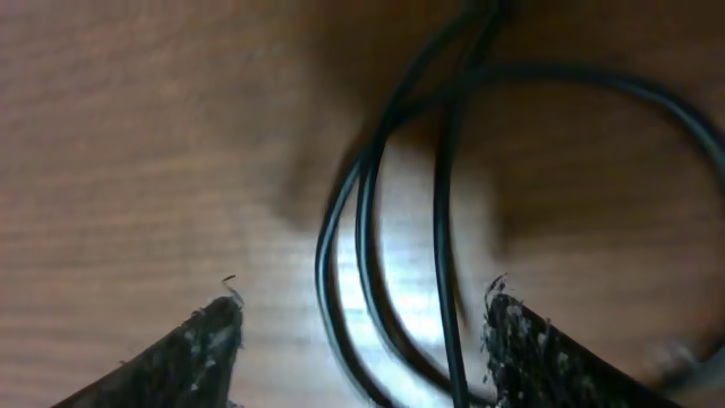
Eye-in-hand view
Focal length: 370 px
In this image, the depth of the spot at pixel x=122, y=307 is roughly 14.7cm.
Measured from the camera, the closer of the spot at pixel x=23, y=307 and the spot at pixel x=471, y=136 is the spot at pixel x=471, y=136.
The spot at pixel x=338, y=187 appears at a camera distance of 11.3cm.
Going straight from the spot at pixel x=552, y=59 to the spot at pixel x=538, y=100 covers 1.0cm.
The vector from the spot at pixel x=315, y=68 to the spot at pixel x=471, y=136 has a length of 4.7cm.
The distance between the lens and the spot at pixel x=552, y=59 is 9.2cm.
